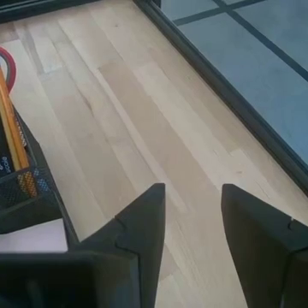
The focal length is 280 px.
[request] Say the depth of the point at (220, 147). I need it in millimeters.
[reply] 383 millimeters
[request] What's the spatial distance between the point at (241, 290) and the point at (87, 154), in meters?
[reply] 0.247 meters
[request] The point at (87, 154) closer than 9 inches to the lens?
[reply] no
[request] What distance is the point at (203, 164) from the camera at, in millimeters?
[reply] 369 millimeters
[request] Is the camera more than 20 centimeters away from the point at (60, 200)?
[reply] yes
